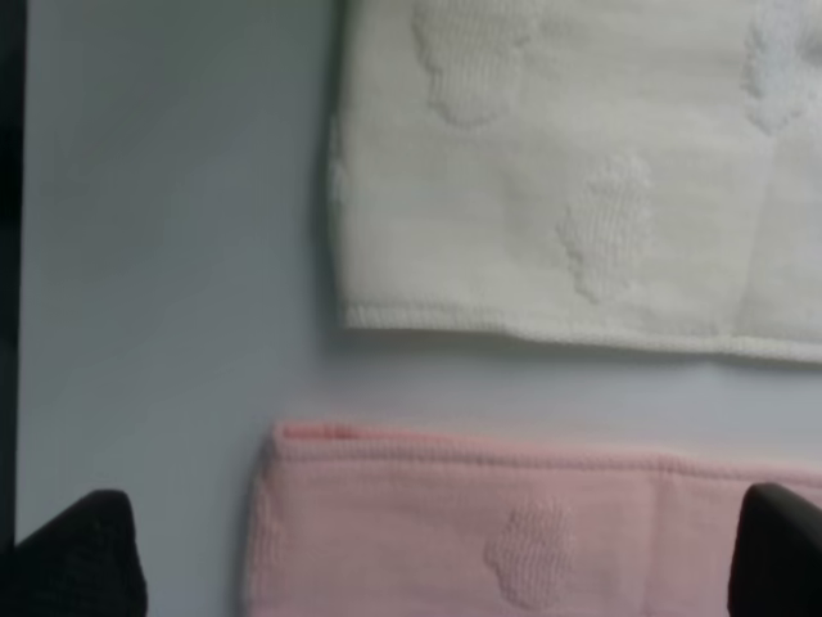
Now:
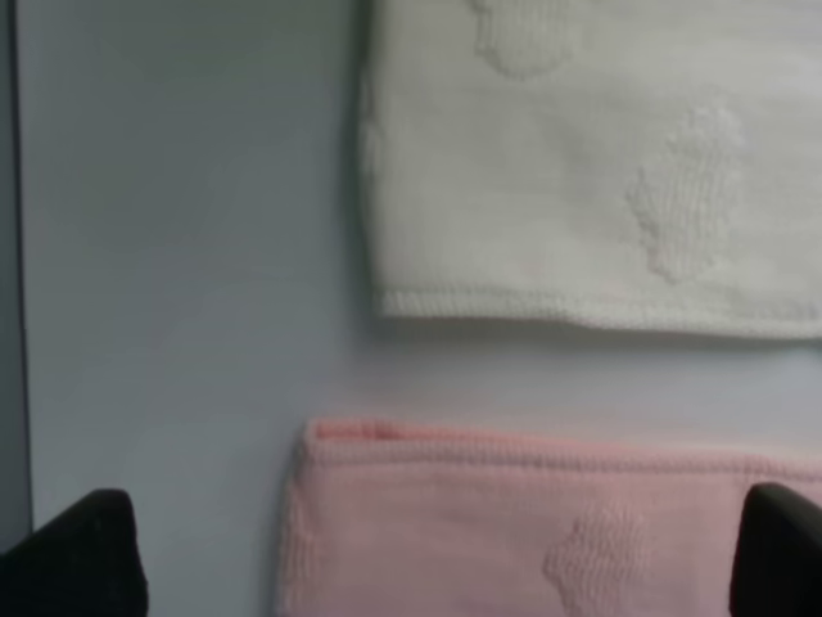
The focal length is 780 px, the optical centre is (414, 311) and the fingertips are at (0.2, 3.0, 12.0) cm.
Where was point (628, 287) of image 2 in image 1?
[558, 305]
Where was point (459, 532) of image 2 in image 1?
[409, 523]
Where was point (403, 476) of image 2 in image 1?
[361, 471]
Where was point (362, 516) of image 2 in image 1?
[324, 507]
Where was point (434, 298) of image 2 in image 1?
[391, 313]
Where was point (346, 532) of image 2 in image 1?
[309, 523]
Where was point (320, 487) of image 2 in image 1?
[286, 481]
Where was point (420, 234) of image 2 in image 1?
[380, 257]
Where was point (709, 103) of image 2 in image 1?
[623, 152]
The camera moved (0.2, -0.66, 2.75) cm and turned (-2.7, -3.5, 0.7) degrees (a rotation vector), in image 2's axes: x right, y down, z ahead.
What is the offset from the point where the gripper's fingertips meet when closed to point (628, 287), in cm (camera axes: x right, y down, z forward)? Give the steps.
Same point in image 1: (558, 305)
Lens distortion: small
Without the rotation = (558, 305) rotated by (2.7, 3.5, -0.7) degrees = (608, 266)
Disparity in y = 266 − 287 = -21 px
Pixels from centre = 266 − 311 = -45 px
Depth = (focal length × move down − pixels from centre × move ahead) / disparity = (780 × (-0.66) − (-45) × 2.75) / (-21) = (-514.8 − (-123.75)) / (-21) = -391.05 / (-21) = 18.6 cm
Right of the camera = (x − centre x) × depth / focal length = (628 − 414) × 18.6 / 780 = 5.1 cm
Down from the camera = (y − centre y) × depth / focal length = (287 − 311) × 18.6 / 780 = -0.6 cm
From the fingertips = (right, down, depth) − fingertips = (5.1, -0.6, 18.6) − (0.2, 3.0, 12.0) = (4.9, -3.6, 6.6) cm
If I closed now, would that point be between the fingertips? no
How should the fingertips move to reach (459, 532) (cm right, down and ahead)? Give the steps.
Same point in image 1: (409, 523)
Lens distortion: small
Without the rotation = (409, 523) rotated by (2.7, 3.5, -0.7) degrees = (459, 484)
Disparity in y = 484 − 532 = -48 px
Pixels from centre = 484 − 311 = 173 px
Depth = (focal length × move down − pixels from centre × move ahead) / disparity = (780 × (-0.66) − 173 × 2.75) / (-48) = (-514.8 − 475.75) / (-48) = -990.55 / (-48) = 20.6 cm
Right of the camera = (x − centre x) × depth / focal length = (459 − 414) × 20.6 / 780 = 1.2 cm
Down from the camera = (y − centre y) × depth / focal length = (532 − 311) × 20.6 / 780 = 5.8 cm
From the fingertips = (right, down, depth) − fingertips = (1.2, 5.8, 20.6) − (0.2, 3.0, 12.0) = (1.0, 2.8, 8.6) cm
If I closed now, would that point be between the fingertips? no
